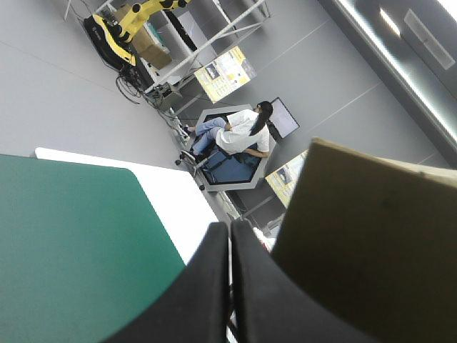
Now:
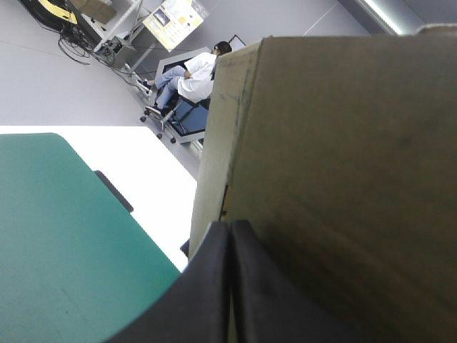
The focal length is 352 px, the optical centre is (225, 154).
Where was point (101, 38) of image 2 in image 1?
[153, 82]
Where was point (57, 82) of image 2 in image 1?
[109, 116]
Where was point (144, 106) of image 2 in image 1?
[180, 149]
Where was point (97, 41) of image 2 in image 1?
[149, 84]
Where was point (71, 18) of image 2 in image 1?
[131, 60]
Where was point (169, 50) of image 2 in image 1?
[213, 102]
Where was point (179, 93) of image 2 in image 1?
[217, 143]
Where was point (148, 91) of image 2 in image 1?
[186, 136]
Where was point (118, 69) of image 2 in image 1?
[162, 112]
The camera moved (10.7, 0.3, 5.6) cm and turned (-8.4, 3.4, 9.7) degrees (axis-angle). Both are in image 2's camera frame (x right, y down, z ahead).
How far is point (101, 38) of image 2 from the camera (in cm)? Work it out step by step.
Match in image 1: (153, 82)
Lens distortion: small
Corrected for the turn = (153, 82) rotated by (8.4, -3.4, -9.7) degrees = (111, 41)
Shift in x = 111 - 101 = 10 px
Pixels from centre = 111 - 225 = -114 px
Depth = (focal length * move right - pixels from centre * move ahead) / shift = (352 * 10.7 - (-114) * 5.6) / 10 = (3766.4 - (-638.4)) / 10 = 4404.8 / 10 = 440.5 cm
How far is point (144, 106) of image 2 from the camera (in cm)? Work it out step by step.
Match in image 1: (180, 149)
Lens distortion: small
Corrected for the turn = (180, 149) rotated by (8.4, -3.4, -9.7) degrees = (153, 107)
Shift in x = 153 - 144 = 9 px, too small to triangulate
Depth: about 441.0 cm
